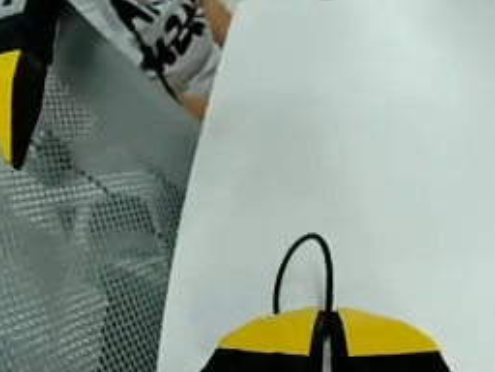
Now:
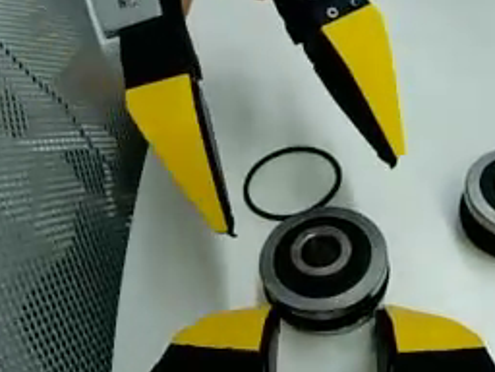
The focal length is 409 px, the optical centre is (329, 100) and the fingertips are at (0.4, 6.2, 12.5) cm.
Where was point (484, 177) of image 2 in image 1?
out of view
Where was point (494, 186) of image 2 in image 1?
out of view
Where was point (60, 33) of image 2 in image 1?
[76, 122]
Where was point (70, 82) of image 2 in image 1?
[88, 167]
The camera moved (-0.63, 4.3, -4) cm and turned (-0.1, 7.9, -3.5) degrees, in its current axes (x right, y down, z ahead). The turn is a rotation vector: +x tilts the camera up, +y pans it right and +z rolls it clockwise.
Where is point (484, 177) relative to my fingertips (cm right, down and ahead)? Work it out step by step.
In image 1: out of view, so can't triangulate
Depth by eye ~ 13.9 cm
Right of the camera ~ 5.6 cm
Down from the camera ~ 2.8 cm
Offset = (right, down, depth) - fingertips = (5.6, 2.8, 13.9) - (0.4, 6.2, 12.5) = (5.2, -3.4, 1.4) cm
Between the fingers? no
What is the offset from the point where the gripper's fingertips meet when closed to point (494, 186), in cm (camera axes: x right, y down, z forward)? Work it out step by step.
In image 1: out of view, so can't triangulate
Depth by eye ~ 13.4 cm
Right of the camera ~ 5.8 cm
Down from the camera ~ 3.0 cm
Offset = (right, down, depth) - fingertips = (5.8, 3.0, 13.4) - (0.4, 6.2, 12.5) = (5.4, -3.2, 0.9) cm
Between the fingers? no
